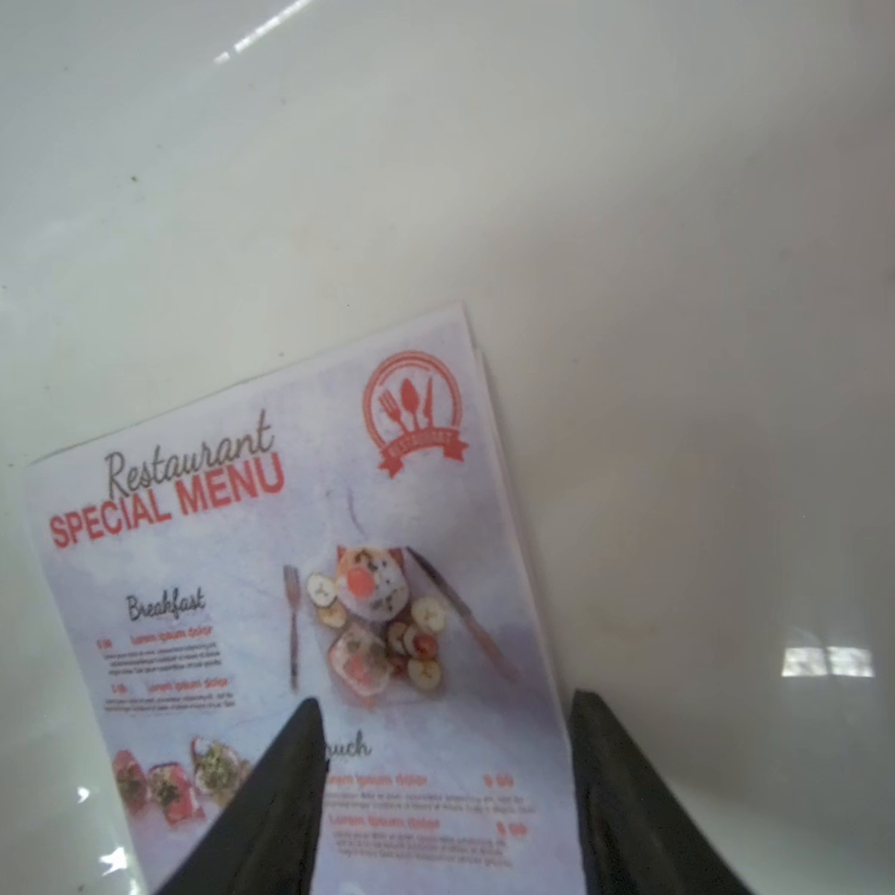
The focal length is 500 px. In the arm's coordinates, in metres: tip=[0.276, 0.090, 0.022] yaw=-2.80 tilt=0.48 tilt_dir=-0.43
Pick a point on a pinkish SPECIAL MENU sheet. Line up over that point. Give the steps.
Pinkish SPECIAL MENU sheet: pixel (280, 551)
Spot straight below the gripper: (472, 695)
Gap right in the picture ≈ -0.045 m
Gap up in the picture ≈ 0.025 m
Picture right, in the arm's axes = (cos(yaw), sin(yaw)) = (cos(-2.80), sin(-2.80)) = (-0.942, -0.335)
Picture up, in the arm's axes = (-sin(yaw), cos(yaw)) = (0.335, -0.942)
Move = gap right × picture right + gap up × picture up = -0.045 × (-0.942, -0.335) + 0.025 × (0.335, -0.942) = (0.051, -0.008) m
New position = tip + move = (0.276, 0.090) + (0.051, -0.008) = (0.327, 0.082) m
Length of the move = √(0.051² + (-0.008)²) = 0.052 m
Lined up before the move (within 0.02 m)? 0.052 ≥ 0.02, so no
